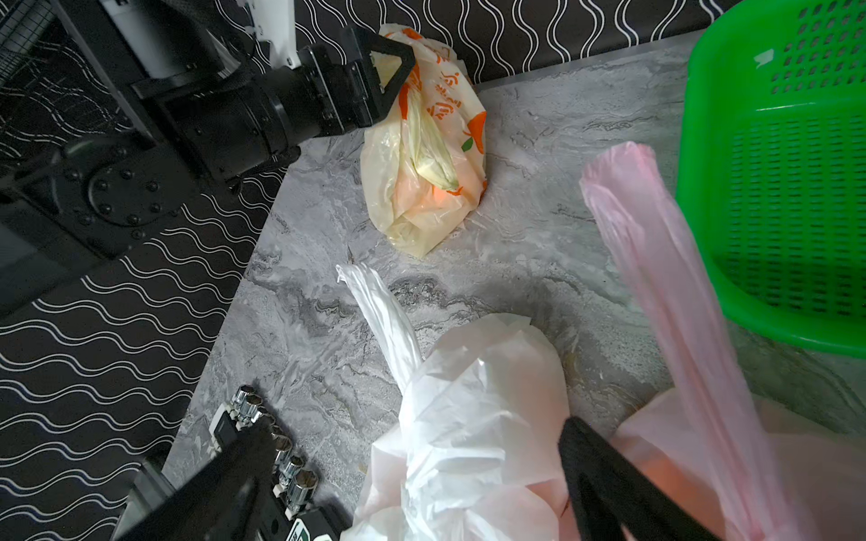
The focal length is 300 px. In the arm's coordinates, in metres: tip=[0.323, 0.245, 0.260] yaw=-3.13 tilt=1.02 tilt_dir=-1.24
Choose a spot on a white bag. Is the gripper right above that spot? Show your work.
White bag: pixel (464, 474)
Going straight down, the gripper lands at: (510, 436)
Gap right in the picture ≈ -0.026 m
Gap up in the picture ≈ -0.019 m
Picture right, in the arm's axes = (cos(yaw), sin(yaw)) = (cos(-3.13), sin(-3.13)) = (-1.000, -0.012)
Picture up, in the arm's axes = (-sin(yaw), cos(yaw)) = (0.012, -1.000)
Move = gap right × picture right + gap up × picture up = -0.026 × (-1.000, -0.012) + (-0.019) × (0.012, -1.000) = (0.026, 0.019) m
New position = tip + move = (0.323, 0.245) + (0.026, 0.019) = (0.349, 0.264) m
Length of the move = √(0.026² + 0.019²) = 0.032 m
Lined up (within 0.02 m)? 0.032 ≥ 0.02, so no
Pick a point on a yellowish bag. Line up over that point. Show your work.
Yellowish bag: pixel (422, 154)
Going straight down, the gripper lands at: (510, 436)
Gap right in the picture ≈ -0.065 m
Gap up in the picture ≈ 0.262 m
Picture right, in the arm's axes = (cos(yaw), sin(yaw)) = (cos(-3.13), sin(-3.13)) = (-1.000, -0.012)
Picture up, in the arm's axes = (-sin(yaw), cos(yaw)) = (0.012, -1.000)
Move = gap right × picture right + gap up × picture up = -0.065 × (-1.000, -0.012) + 0.262 × (0.012, -1.000) = (0.068, -0.261) m
New position = tip + move = (0.323, 0.245) + (0.068, -0.261) = (0.391, -0.016) m
Length of the move = √(0.068² + (-0.261)²) = 0.270 m
Lined up to begin with (within 0.02 m)? 0.270 ≥ 0.02, so no
